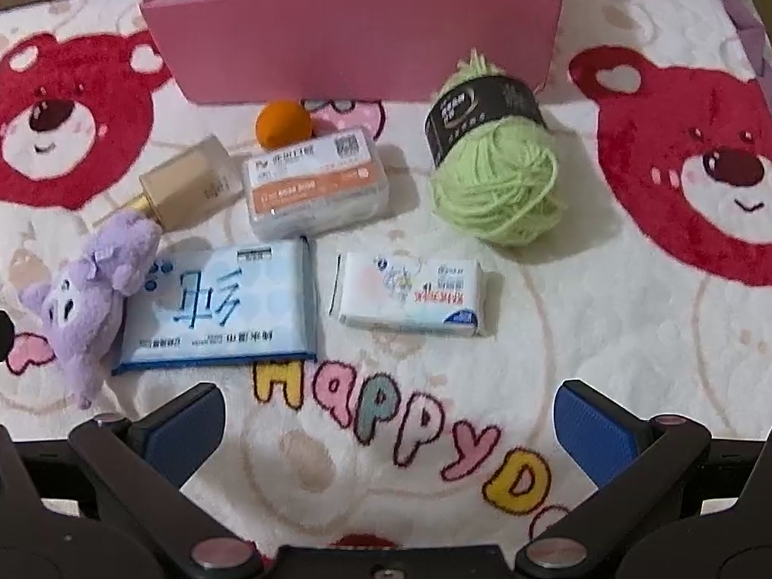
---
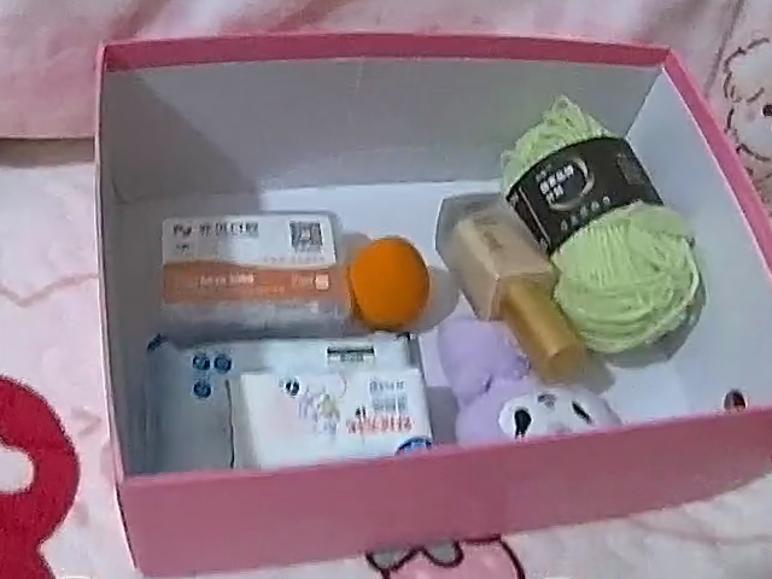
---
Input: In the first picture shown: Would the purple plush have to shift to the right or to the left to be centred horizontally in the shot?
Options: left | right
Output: right
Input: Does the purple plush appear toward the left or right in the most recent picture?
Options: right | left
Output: right
